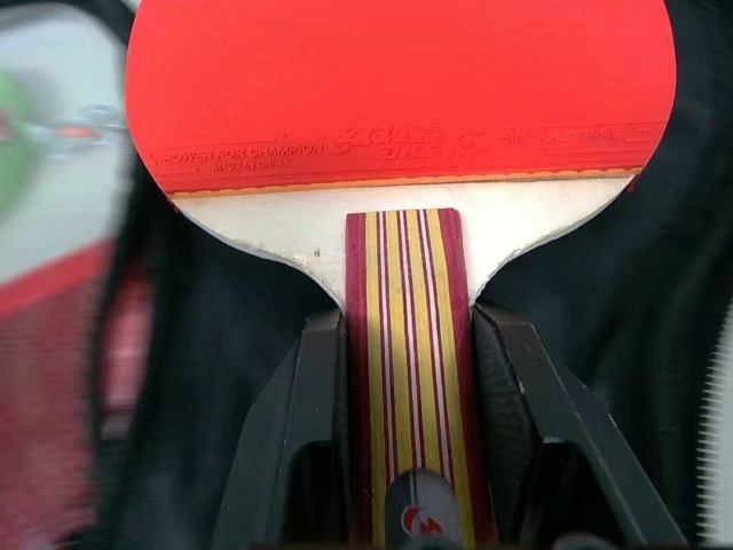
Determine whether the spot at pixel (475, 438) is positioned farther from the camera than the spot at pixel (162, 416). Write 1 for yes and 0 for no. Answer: 0
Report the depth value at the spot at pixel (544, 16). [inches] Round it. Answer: 4
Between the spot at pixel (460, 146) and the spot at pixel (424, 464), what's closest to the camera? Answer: spot at pixel (424, 464)
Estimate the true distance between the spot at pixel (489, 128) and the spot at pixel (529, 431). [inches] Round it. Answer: 3
